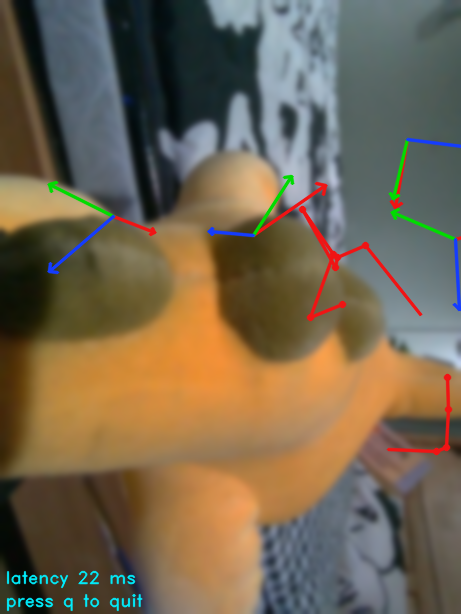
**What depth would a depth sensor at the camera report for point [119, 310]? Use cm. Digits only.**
5.8

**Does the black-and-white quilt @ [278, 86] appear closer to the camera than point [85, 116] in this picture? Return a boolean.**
False

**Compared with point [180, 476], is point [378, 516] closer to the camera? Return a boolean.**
False

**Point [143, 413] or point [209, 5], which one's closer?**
point [143, 413]

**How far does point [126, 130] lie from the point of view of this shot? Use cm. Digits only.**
27.7

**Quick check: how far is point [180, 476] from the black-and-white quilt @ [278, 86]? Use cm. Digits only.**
53.1

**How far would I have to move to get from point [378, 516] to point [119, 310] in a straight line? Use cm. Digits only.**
119.9

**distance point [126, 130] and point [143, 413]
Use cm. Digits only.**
26.5

